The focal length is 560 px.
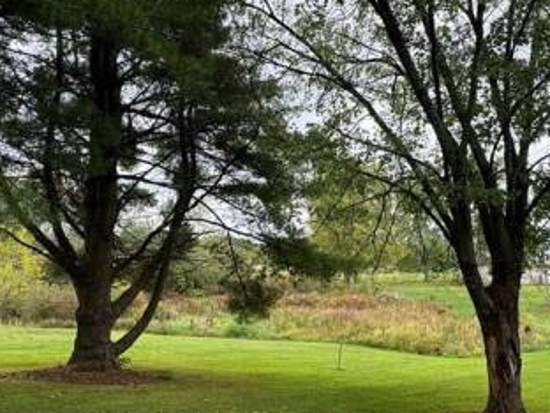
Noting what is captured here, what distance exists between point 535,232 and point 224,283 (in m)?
6.39

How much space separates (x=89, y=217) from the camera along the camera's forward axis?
11.9m

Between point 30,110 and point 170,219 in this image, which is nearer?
point 30,110

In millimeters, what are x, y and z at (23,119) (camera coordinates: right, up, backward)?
(-3822, 1318, -8421)

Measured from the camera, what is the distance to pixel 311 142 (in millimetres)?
8727

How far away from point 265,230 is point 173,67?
4.70 meters

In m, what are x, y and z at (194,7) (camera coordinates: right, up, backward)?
(-1.32, 3.23, -9.13)

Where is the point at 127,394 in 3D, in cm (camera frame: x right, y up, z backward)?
(-261, -333, -976)

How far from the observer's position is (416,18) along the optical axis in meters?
9.03

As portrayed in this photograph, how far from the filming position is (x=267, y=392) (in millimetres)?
10978

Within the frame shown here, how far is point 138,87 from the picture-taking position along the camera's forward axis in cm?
1158

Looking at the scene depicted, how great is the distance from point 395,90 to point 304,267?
3920mm

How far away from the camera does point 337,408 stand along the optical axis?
374 inches

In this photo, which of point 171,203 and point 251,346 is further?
point 251,346

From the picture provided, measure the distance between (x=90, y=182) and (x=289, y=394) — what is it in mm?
5768

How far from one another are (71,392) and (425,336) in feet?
55.9

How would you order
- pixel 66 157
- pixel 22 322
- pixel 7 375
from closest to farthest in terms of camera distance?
pixel 66 157 < pixel 7 375 < pixel 22 322

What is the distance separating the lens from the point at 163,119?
11235 mm

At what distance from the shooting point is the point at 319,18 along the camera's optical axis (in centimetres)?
954

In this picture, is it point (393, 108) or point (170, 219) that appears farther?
point (170, 219)

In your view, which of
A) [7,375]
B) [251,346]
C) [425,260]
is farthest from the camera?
[251,346]

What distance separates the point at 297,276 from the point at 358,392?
273cm

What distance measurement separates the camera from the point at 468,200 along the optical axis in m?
7.71
